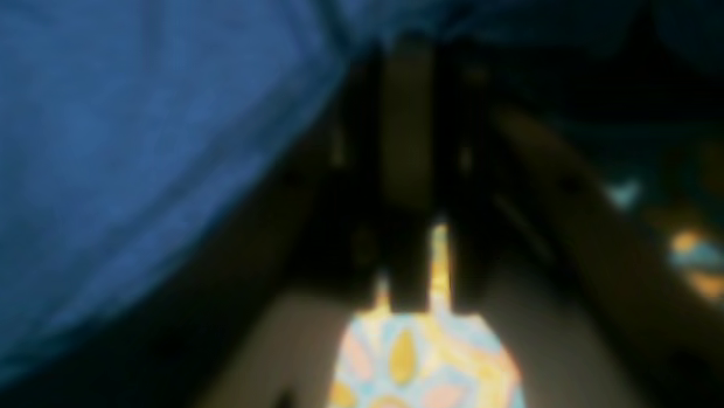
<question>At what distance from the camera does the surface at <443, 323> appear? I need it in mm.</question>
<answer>203</answer>
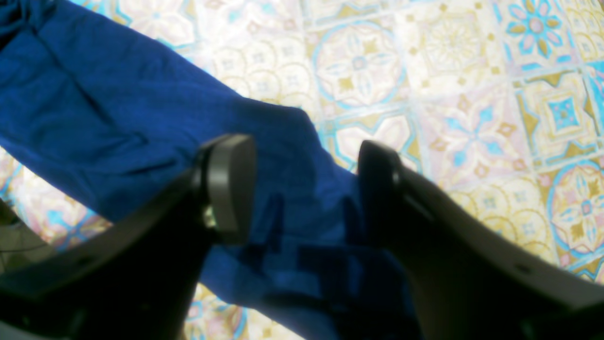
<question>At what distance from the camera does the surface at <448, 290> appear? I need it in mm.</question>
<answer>66</answer>
